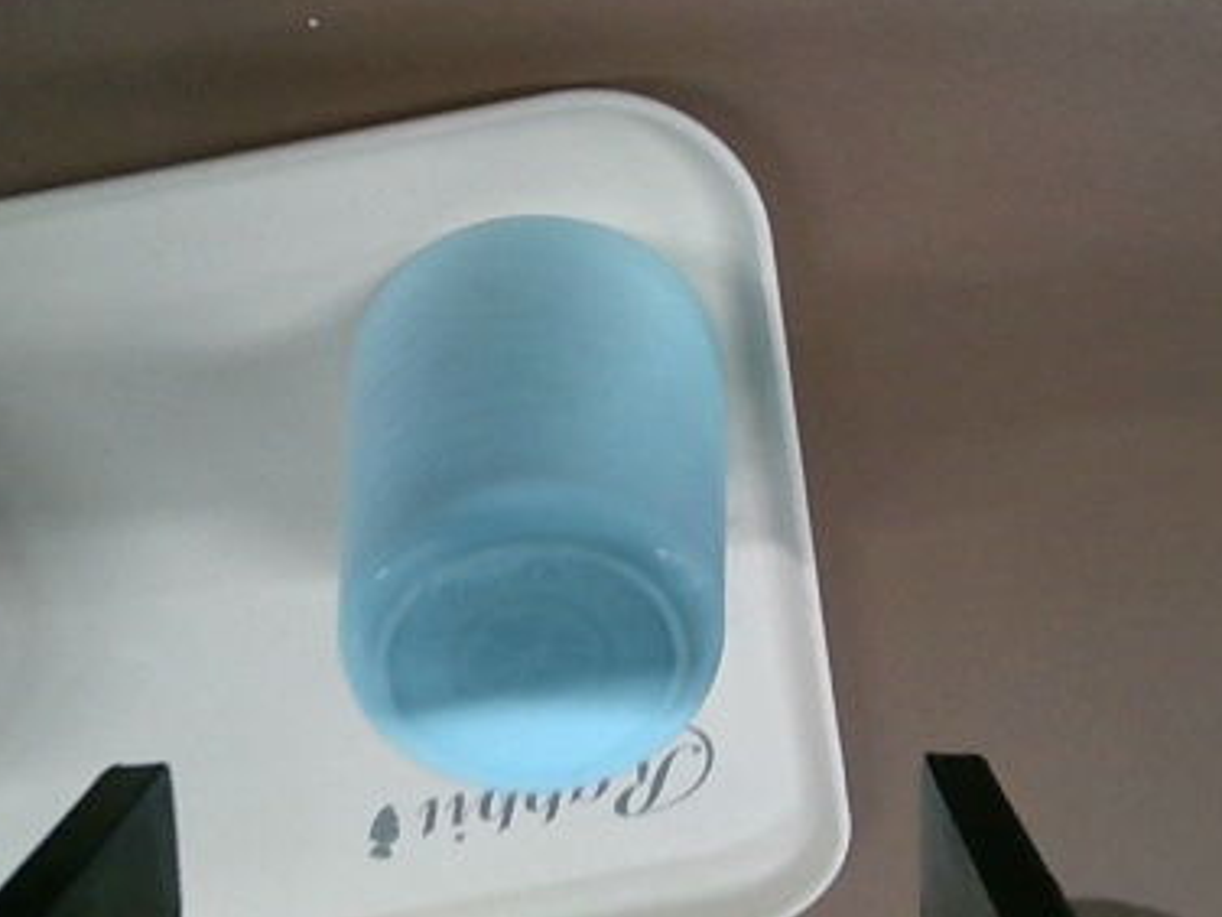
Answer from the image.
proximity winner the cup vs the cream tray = cup
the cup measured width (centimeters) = 5.8
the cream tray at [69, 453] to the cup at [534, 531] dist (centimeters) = 13.5
